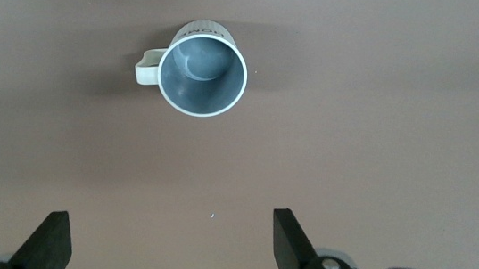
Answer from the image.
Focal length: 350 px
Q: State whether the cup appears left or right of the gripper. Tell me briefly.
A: Right, that's it.
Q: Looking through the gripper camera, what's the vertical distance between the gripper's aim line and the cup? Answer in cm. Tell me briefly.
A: 5.0 centimetres up in the tool frame.
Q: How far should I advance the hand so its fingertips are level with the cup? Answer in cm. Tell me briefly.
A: 26.3 centimetres more.
